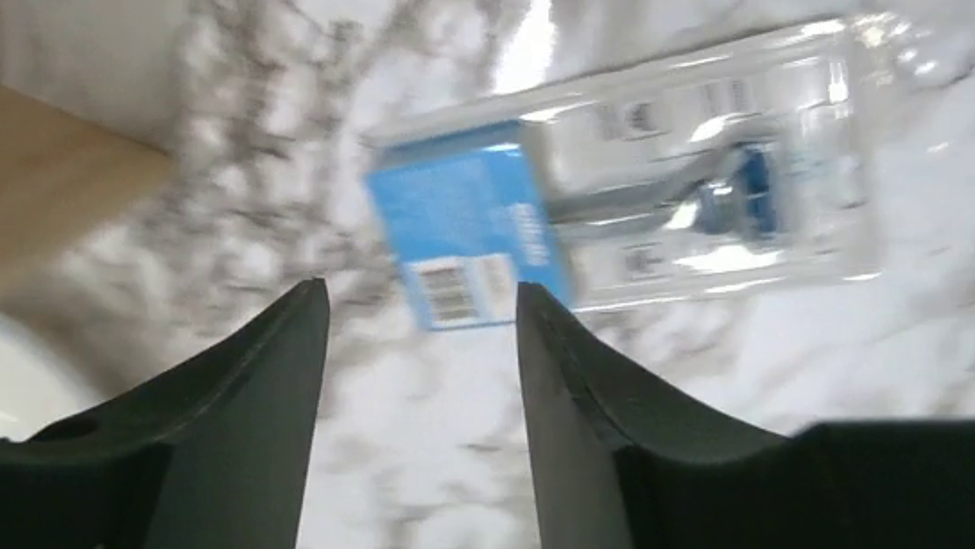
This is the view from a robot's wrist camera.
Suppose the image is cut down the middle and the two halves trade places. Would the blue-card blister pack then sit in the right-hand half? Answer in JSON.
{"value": "no"}
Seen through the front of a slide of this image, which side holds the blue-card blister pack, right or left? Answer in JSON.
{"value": "right"}
